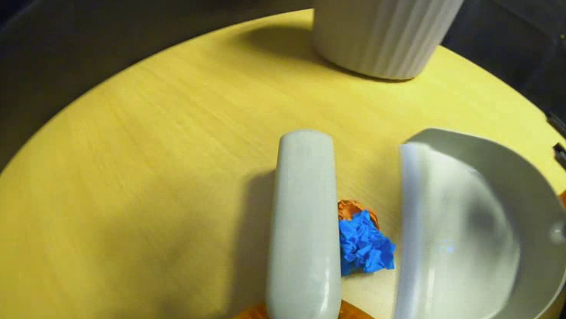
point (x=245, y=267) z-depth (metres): 0.154
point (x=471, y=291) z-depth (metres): 0.128
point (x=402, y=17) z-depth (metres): 0.203
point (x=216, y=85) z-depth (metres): 0.280
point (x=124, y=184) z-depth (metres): 0.192
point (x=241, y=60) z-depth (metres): 0.318
